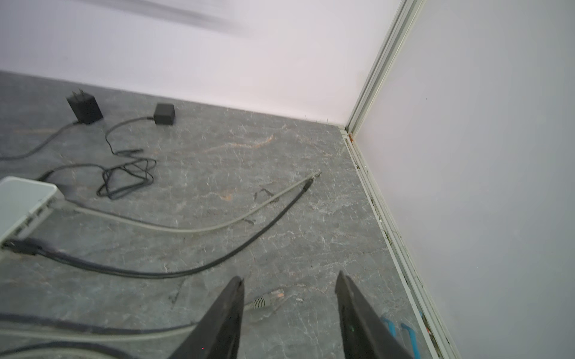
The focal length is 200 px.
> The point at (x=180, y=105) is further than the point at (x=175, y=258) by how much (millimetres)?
247 millimeters
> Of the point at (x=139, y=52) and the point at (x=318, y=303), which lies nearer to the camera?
the point at (x=318, y=303)
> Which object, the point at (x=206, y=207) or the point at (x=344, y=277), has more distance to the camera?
the point at (x=206, y=207)
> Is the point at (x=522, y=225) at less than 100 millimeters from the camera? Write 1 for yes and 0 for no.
0
